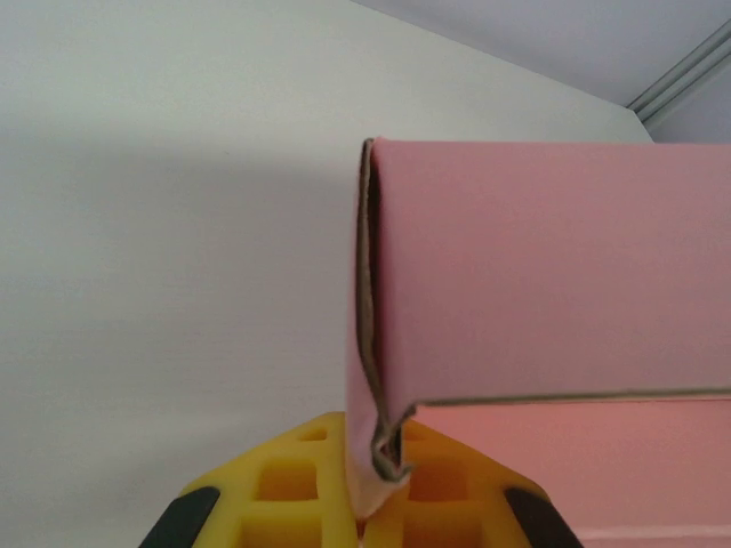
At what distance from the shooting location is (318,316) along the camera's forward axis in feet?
0.787

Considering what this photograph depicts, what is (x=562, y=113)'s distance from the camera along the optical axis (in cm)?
53.6

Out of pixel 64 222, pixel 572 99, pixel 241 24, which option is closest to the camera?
pixel 64 222

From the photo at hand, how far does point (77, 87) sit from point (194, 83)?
0.066 meters

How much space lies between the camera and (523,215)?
7.6 centimetres

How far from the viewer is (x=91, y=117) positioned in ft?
0.764

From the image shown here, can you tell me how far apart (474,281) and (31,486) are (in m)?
0.173

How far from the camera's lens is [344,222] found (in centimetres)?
28.1

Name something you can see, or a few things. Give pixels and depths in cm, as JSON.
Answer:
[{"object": "paper box", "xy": [537, 273], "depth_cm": 6.8}, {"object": "pale desk", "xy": [173, 228], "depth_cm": 22.5}]

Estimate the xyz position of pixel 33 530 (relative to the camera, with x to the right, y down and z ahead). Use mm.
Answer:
(-110, 86, 149)

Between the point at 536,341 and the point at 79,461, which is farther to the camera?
the point at 79,461

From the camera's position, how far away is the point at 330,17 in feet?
1.273

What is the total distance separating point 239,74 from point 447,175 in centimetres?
26.6

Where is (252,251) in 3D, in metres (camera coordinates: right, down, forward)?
(-0.058, -0.012, 0.240)

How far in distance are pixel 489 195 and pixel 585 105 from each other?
24.09 inches

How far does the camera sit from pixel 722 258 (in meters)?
0.073

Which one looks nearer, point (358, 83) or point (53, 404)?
point (53, 404)

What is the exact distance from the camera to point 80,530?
0.154 meters
